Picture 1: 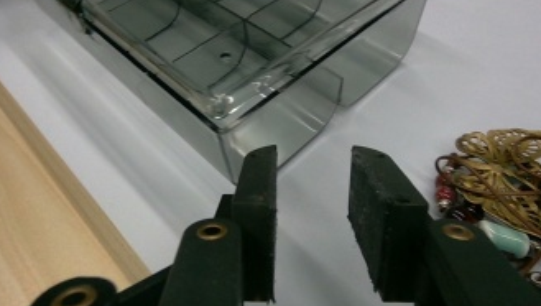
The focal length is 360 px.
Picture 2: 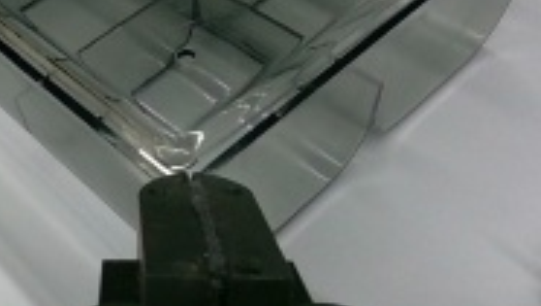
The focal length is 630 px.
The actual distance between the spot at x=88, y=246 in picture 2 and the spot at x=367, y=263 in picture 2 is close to 6.6 cm.
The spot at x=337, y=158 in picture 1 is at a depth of 15.4 cm.
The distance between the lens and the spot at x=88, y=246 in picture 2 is 15.0 cm.
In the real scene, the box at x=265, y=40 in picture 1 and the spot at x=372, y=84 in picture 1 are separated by 5.7 cm, point to point.
